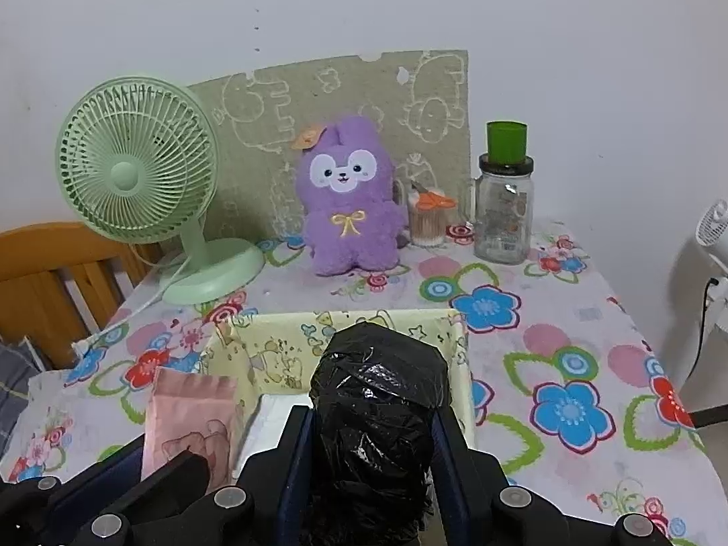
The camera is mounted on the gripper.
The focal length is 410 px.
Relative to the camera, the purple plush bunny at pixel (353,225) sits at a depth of 20.7 inches.
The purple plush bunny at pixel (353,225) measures 4.8 inches across.
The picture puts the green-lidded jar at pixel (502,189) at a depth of 19.0 inches.
